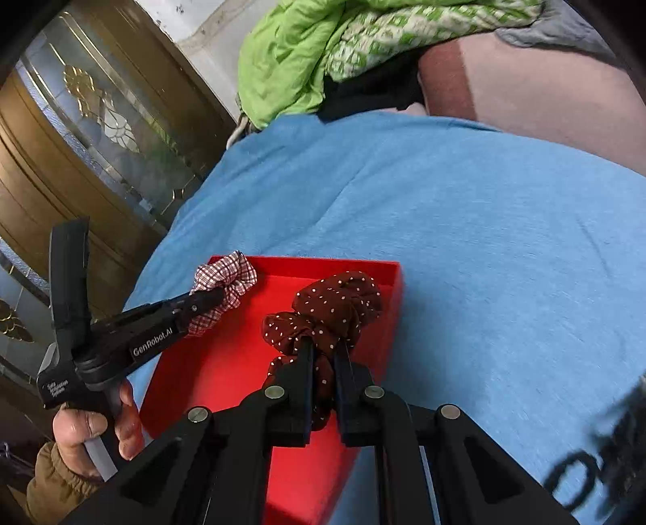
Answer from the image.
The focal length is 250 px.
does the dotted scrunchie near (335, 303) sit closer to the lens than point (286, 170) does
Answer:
Yes.
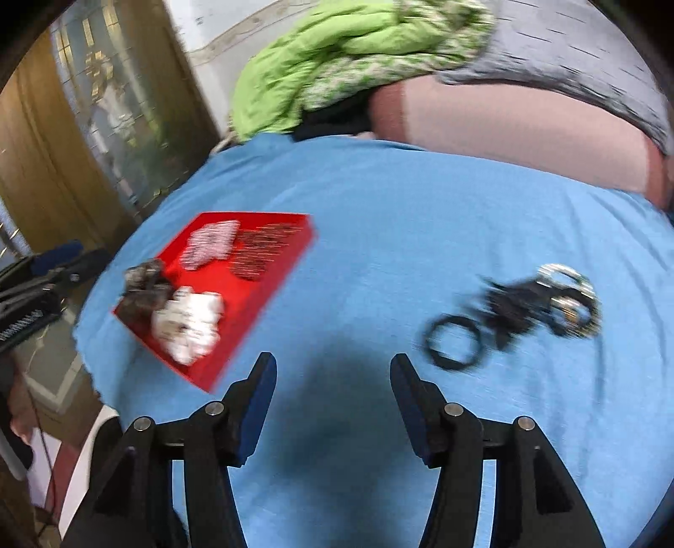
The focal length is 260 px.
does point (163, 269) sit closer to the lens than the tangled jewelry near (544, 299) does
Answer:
No.
